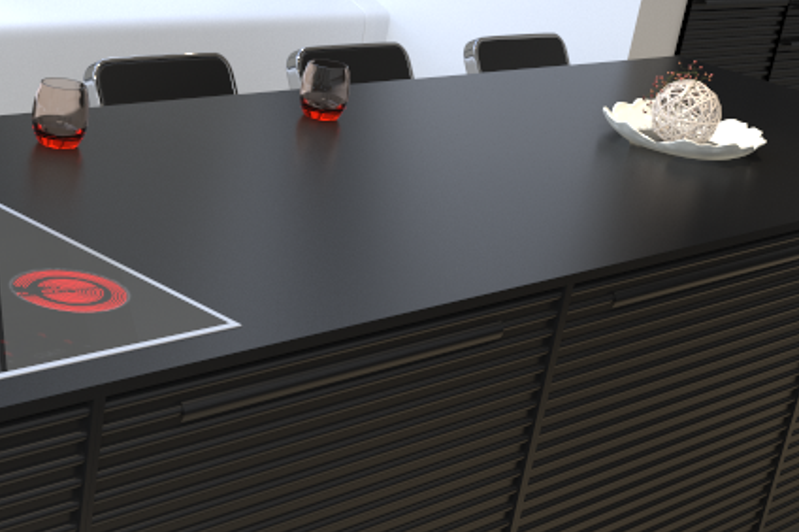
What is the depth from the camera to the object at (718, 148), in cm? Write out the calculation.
Edge pixels: (603, 108), (764, 144)
Real span across the view ≈ 34.7 cm
Span in the image = √((764 − 603)² + (144 − 108)²) = 165 px
Focal length ≈ 1670 px
Distance from the camera = focal length × real span ÷ span in the image = 1670 × 34.7 ÷ 165 = 351.2 cm
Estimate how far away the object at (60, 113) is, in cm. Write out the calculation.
Edge pixels: (60, 77), (60, 149)
Real span across the view ≈ 12.2 cm
Span in the image = 149 − 77 = 72 px
Distance from the camera = focal length × real span ÷ span in the image = 1670 × 12.2 ÷ 72 = 283.0 cm
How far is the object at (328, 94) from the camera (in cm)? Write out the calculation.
Edge pixels: (325, 61), (325, 121)
Real span across the view ≈ 11.8 cm
Span in the image = 121 − 61 = 60 px
Distance from the camera = focal length × real span ÷ span in the image = 1670 × 11.8 ÷ 60 = 328.4 cm
